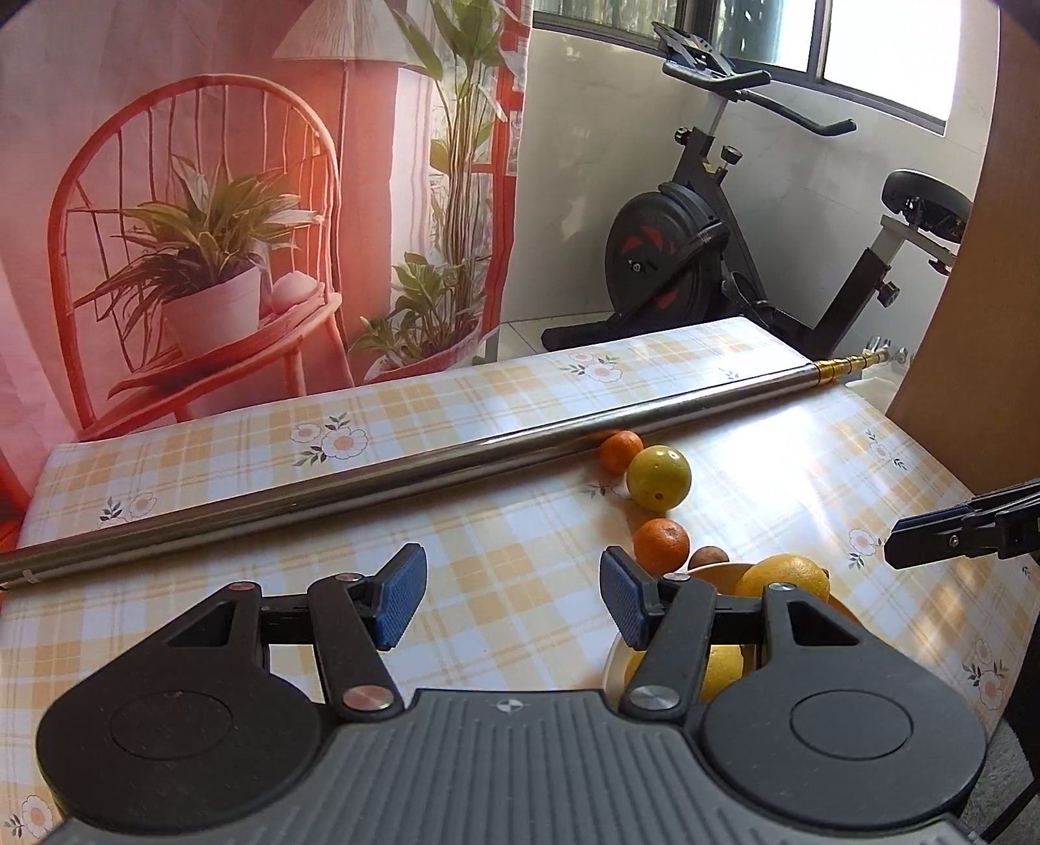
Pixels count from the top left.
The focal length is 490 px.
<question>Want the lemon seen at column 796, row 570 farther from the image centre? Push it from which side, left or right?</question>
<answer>left</answer>
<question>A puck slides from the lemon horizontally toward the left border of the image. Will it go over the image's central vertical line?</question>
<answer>yes</answer>
